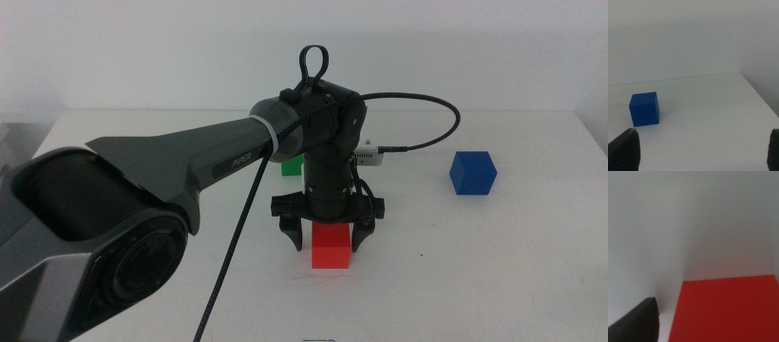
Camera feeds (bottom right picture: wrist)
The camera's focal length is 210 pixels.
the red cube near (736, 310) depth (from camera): 3.6 in
